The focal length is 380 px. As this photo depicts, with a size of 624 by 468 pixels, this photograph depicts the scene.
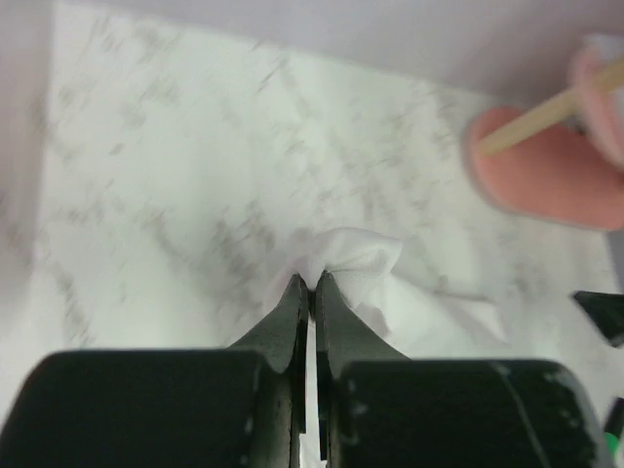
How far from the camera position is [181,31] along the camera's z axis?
0.45 meters

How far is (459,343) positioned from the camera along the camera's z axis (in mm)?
491

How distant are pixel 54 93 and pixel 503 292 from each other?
0.62 meters

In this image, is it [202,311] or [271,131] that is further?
[271,131]

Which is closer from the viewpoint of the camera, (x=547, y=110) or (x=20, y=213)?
(x=20, y=213)

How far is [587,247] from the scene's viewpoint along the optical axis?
2.214 ft

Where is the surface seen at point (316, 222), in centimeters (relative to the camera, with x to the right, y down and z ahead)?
(-0.1, -1.6, 46.6)

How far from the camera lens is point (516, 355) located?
0.55 metres

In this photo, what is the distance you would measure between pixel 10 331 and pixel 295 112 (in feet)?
1.23

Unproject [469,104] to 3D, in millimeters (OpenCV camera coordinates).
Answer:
(253, -218, 632)

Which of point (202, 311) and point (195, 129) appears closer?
point (202, 311)

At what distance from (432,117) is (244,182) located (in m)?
0.33

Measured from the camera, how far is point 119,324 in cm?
35.7

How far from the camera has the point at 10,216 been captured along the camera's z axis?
13.44 inches

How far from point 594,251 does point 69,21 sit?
0.85 metres

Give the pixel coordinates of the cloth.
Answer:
(361, 264)

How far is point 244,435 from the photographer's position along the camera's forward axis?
3.6 cm

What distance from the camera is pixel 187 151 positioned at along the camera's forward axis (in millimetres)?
422
